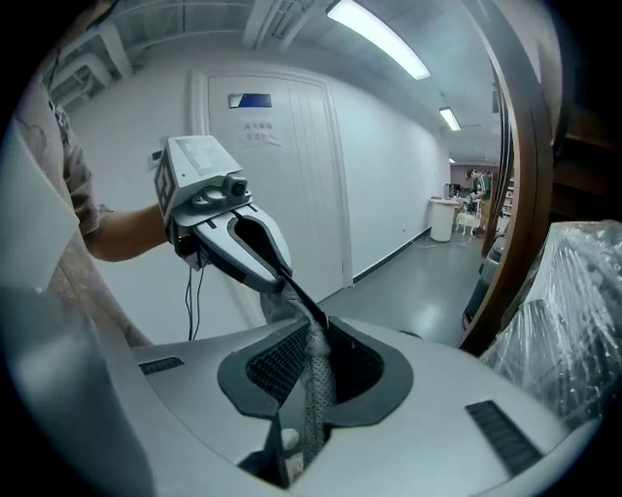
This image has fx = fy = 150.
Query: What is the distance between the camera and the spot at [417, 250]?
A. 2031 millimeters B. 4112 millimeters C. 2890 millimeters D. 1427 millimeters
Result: A.
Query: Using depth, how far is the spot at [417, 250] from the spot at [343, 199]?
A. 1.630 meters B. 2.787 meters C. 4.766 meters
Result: A.
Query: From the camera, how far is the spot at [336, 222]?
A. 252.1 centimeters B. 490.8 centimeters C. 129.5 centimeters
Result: C.
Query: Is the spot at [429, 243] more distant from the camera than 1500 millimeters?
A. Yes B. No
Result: A.
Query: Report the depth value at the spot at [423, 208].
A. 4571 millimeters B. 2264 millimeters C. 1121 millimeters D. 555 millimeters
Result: B.
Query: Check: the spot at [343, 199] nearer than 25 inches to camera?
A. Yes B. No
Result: B.
